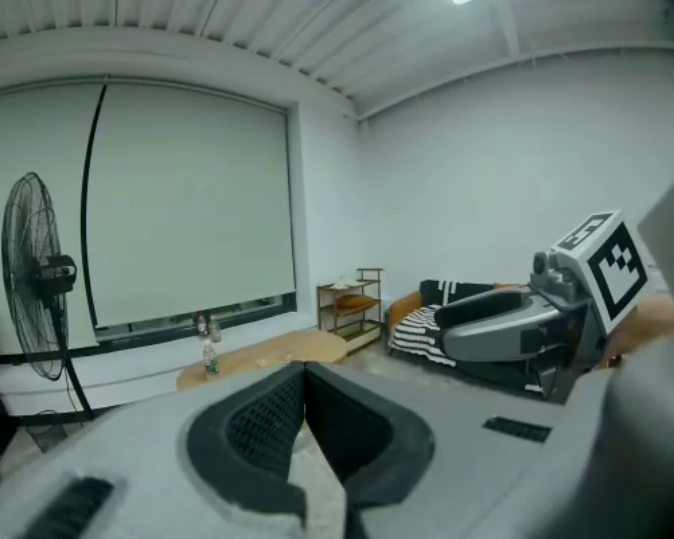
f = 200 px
[request] Locate a distant table with one point.
[reply] (261, 354)
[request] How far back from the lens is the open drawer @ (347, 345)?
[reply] I can't tell, because I don't see any open drawer.
[request] Need to know the nearer one: the spot at pixel (137, 206) or the spot at pixel (261, 170).
[reply] the spot at pixel (137, 206)
